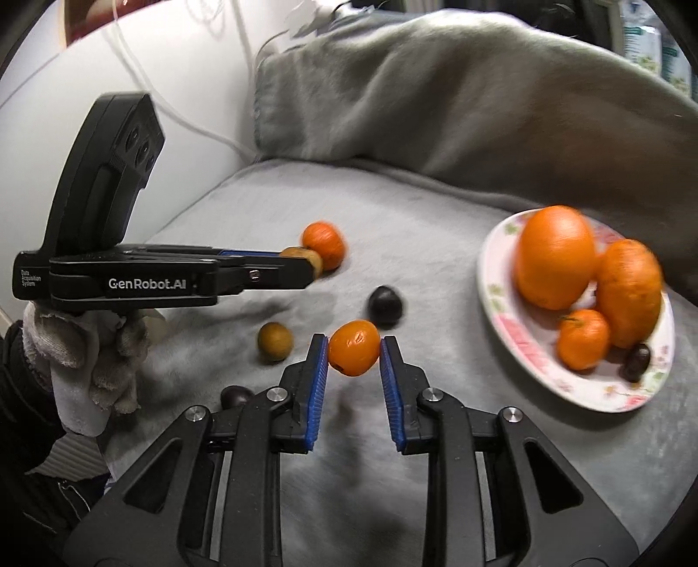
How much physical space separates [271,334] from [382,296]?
0.248 ft

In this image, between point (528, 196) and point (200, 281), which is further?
point (528, 196)

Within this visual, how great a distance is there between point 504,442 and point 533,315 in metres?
0.129

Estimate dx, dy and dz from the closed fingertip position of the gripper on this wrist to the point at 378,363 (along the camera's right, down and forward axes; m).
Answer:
(0.016, 0.017, 0.029)

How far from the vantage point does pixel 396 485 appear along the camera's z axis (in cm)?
10.3

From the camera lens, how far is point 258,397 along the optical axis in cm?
7.7

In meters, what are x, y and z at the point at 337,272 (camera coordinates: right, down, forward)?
(-0.011, -0.002, 0.222)

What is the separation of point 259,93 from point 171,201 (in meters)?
0.233

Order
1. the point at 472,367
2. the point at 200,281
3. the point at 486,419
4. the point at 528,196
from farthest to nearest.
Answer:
the point at 528,196 > the point at 472,367 > the point at 200,281 > the point at 486,419

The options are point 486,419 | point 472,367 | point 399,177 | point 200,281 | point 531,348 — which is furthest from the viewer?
point 399,177

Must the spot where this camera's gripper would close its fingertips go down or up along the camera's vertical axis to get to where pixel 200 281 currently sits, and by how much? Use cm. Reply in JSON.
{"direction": "up", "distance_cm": 3.4}

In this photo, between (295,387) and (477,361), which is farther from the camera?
(477,361)

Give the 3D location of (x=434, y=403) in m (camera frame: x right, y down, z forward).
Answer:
(0.026, 0.040, 0.074)

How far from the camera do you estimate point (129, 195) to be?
0.375 feet

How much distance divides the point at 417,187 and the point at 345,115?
129mm

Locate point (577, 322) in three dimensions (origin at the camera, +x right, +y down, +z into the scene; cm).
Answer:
(13.2, 2.7, 11.4)

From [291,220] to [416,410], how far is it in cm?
25.5

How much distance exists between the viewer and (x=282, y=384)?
86mm

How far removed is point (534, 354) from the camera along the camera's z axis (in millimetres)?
118

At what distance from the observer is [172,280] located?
8.8 cm

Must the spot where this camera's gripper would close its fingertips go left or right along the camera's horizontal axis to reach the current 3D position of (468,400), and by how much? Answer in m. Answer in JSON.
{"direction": "right", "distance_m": 0.065}

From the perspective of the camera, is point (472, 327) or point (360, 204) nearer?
point (472, 327)

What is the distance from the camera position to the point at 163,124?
29.9 cm

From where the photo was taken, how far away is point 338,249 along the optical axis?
0.688 feet

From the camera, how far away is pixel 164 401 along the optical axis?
0.151m

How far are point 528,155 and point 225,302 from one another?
0.311m

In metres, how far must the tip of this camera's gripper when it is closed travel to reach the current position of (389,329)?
0.052
